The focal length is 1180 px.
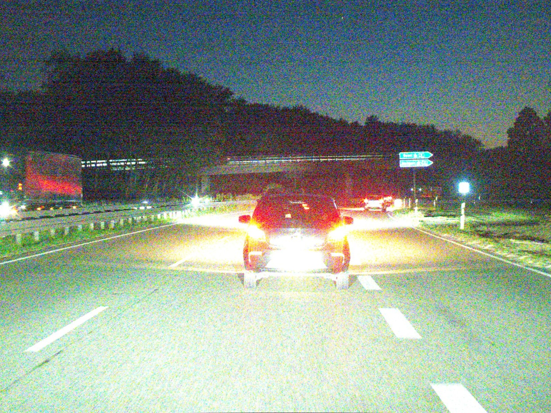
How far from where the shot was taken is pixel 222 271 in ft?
72.6

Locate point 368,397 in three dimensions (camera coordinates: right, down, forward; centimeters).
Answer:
(70, 142, 883)

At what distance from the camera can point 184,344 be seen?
1162cm

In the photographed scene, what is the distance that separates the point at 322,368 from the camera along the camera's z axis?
10.3 meters

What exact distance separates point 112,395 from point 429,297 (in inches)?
354

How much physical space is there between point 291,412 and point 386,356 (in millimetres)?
3034

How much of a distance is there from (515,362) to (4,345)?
193 inches

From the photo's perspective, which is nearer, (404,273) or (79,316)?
(79,316)

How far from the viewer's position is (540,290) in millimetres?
18266

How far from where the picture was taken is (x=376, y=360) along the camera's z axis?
1079cm

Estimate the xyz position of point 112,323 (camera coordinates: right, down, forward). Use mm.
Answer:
(-1840, 1314, 13362)

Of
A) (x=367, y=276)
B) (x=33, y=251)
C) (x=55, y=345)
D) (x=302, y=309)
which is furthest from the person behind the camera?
(x=33, y=251)

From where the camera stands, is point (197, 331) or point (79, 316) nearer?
point (197, 331)

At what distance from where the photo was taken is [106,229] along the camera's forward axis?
38.8 metres

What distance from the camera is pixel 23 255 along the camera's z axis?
26467 millimetres

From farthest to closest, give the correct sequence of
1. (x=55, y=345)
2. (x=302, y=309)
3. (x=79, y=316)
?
(x=302, y=309) → (x=79, y=316) → (x=55, y=345)

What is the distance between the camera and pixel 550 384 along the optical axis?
375 inches

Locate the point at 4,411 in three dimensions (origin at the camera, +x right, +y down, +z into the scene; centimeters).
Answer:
(-186, 140, 812)

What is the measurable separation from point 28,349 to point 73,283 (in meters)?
7.77

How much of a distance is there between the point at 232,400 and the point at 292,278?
26.7 ft

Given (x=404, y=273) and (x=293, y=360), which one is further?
(x=404, y=273)

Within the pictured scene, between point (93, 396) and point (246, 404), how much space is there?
3.81 ft

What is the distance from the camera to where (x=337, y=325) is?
44.2ft
